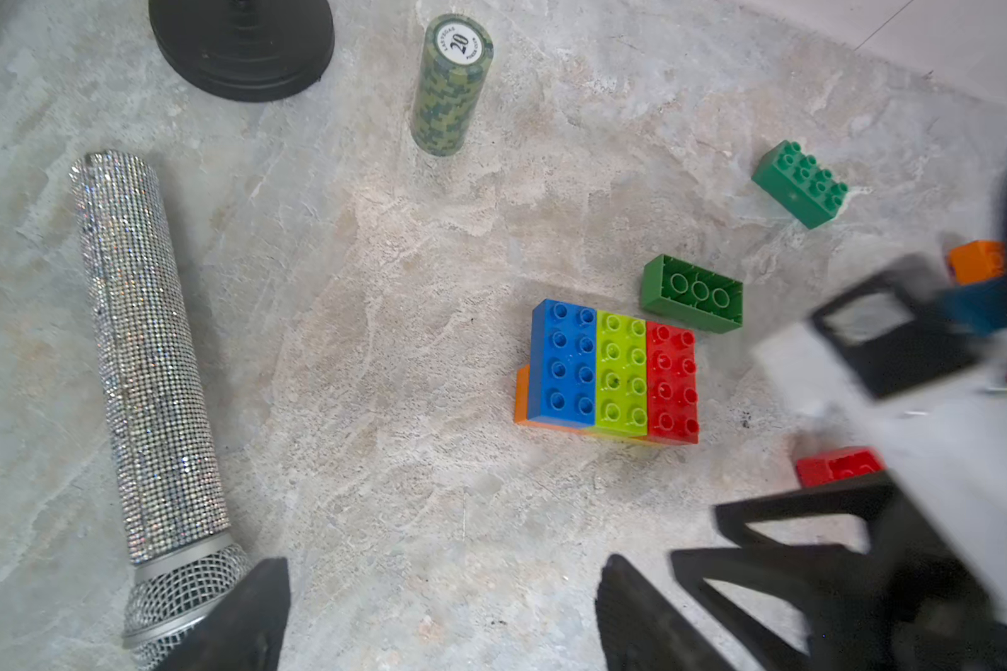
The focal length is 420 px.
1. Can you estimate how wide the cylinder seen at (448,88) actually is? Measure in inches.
It measures about 1.5 inches.
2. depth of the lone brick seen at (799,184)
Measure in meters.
Somewhere near 0.329 meters.
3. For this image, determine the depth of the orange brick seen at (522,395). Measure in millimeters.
About 248 millimeters from the camera.
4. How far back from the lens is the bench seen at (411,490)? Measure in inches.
Maybe 9.1 inches.
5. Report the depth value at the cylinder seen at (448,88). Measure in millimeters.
It's about 240 millimeters away.
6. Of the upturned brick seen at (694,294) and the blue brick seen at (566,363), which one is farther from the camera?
The upturned brick sits farther back.
